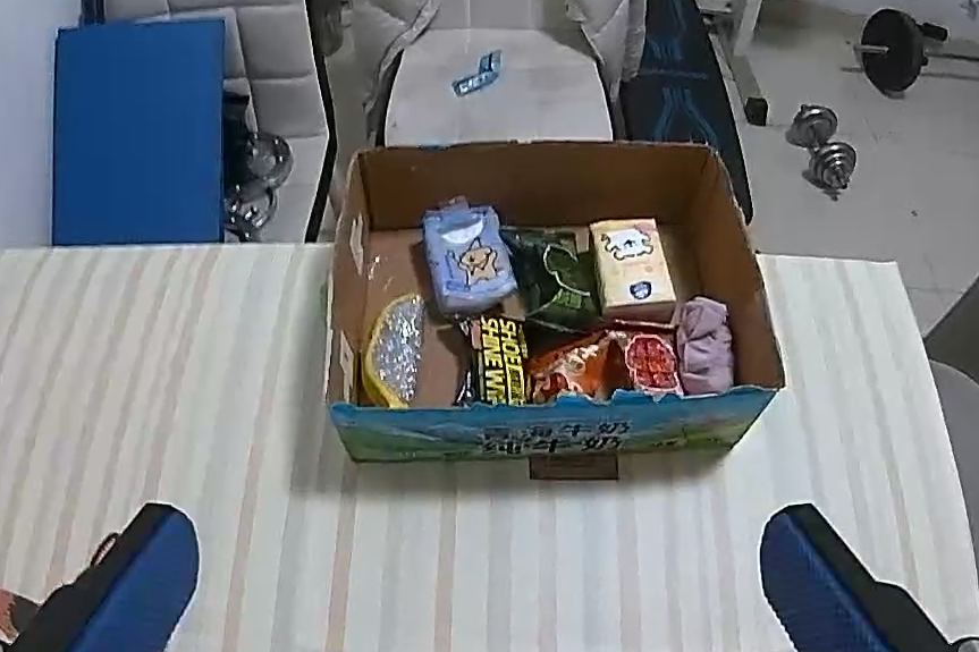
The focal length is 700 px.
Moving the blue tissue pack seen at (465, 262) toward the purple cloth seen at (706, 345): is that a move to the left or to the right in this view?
right

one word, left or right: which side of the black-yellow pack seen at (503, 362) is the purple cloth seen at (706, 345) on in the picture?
right

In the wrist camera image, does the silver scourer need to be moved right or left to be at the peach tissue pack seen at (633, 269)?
right

